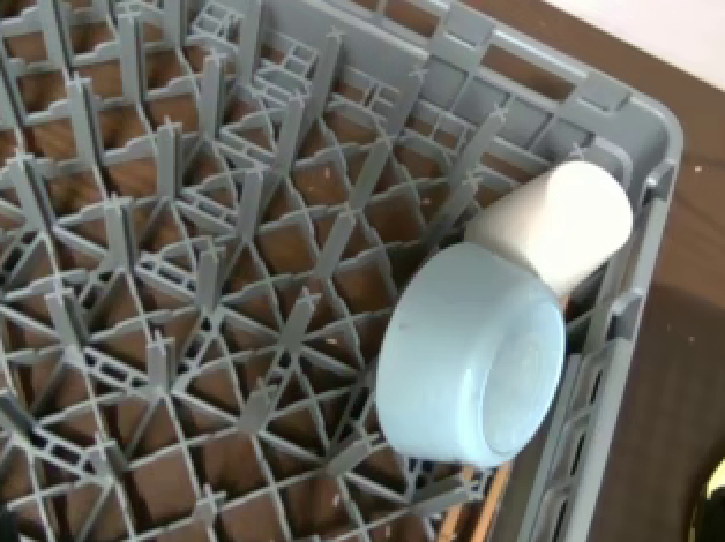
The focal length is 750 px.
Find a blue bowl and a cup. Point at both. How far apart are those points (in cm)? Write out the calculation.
Blue bowl: pixel (472, 354), depth ≈ 34.7 cm
Cup: pixel (557, 220), depth ≈ 41.3 cm
Gap across the image ≈ 8.8 cm
Depth gap = 41.3 - 34.7 = 6.6 cm
Total distance = √(gap across the image² + depth gap²) = √(8.8² + 6.6²) = 11.0 cm
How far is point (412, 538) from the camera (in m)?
0.420
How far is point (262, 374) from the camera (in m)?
0.439
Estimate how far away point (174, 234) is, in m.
0.464
